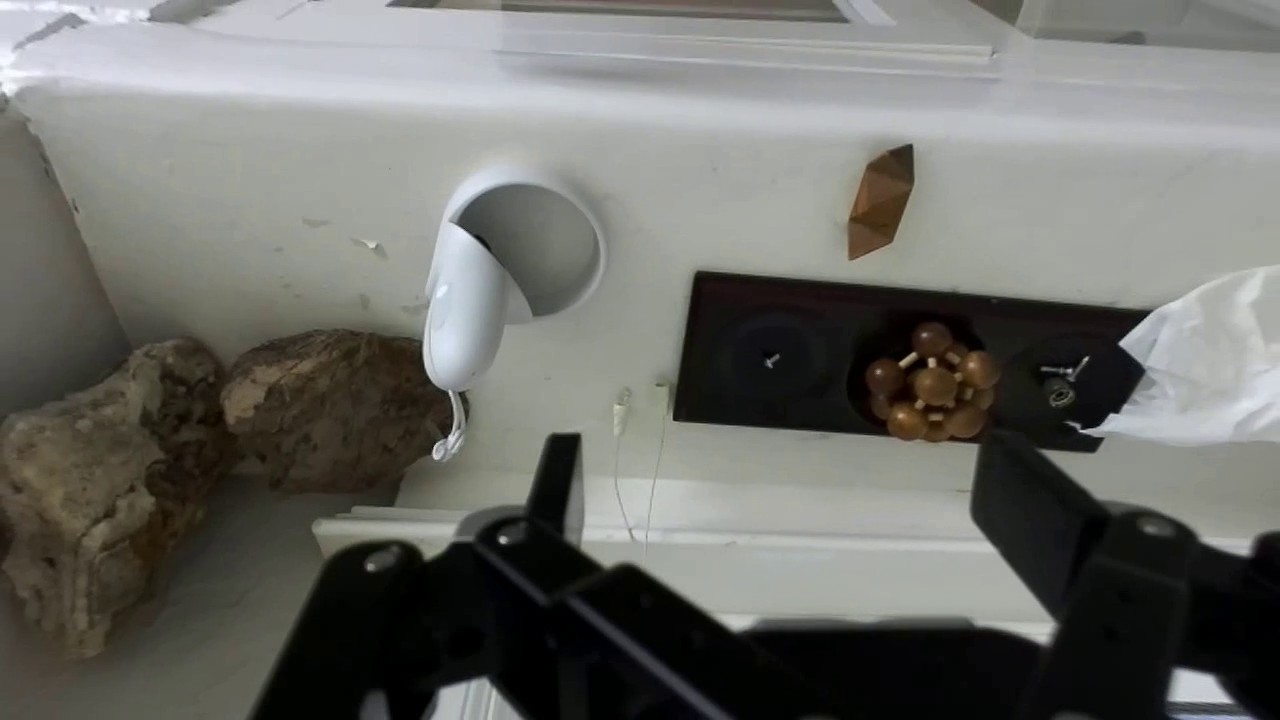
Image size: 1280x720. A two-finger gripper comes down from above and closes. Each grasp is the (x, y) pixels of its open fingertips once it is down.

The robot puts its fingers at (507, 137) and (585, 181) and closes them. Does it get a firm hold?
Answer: No

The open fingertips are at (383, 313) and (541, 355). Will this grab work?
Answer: Yes

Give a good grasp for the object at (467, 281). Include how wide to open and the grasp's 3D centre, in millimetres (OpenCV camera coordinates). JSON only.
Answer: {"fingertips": [[377, 336], [552, 329]], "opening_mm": 85, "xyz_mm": [-86, -16, 355]}

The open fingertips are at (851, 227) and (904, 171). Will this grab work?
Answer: No

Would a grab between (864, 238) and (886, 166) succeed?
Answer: No

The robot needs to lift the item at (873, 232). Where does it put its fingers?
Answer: [[837, 198], [912, 208]]

